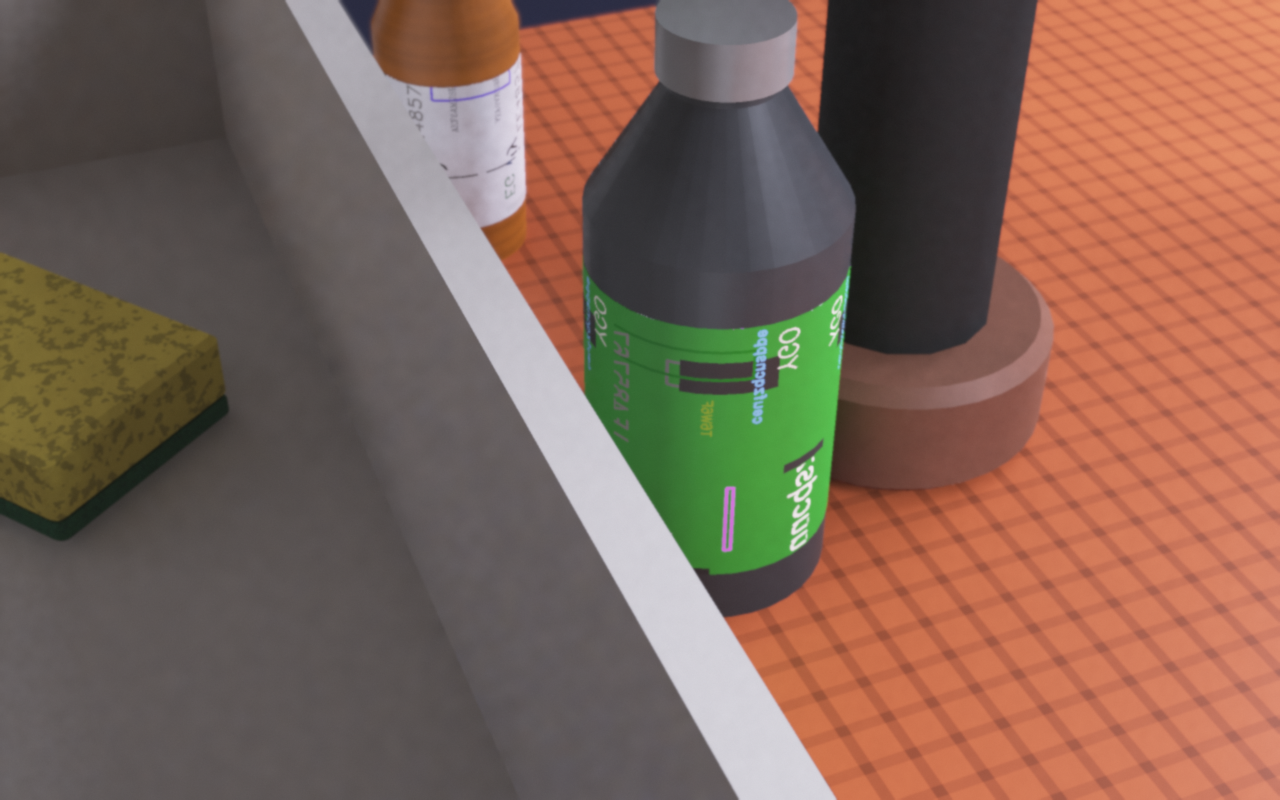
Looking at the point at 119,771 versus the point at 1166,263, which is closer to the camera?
the point at 119,771

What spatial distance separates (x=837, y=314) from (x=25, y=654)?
20.9cm

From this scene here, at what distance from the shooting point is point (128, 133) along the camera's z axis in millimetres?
597

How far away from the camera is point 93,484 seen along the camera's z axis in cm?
44.6

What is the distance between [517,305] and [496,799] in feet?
0.391

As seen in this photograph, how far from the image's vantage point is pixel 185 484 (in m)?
0.463

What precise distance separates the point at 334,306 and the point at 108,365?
6.1 cm

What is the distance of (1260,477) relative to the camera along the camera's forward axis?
474 mm

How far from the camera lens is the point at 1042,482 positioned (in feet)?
1.546

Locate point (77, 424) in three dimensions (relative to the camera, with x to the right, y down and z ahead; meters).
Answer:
(-0.143, 0.006, 0.440)

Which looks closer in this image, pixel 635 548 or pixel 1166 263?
pixel 635 548

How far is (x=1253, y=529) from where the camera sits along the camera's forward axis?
45.7 cm

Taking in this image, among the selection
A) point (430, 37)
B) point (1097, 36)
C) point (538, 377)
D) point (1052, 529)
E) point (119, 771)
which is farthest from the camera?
point (1097, 36)

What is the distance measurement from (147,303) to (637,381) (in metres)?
0.206

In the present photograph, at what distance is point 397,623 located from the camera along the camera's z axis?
0.423m

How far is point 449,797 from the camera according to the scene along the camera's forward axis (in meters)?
0.381

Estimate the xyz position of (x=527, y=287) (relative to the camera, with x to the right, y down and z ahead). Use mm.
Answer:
(-35, -35, 544)
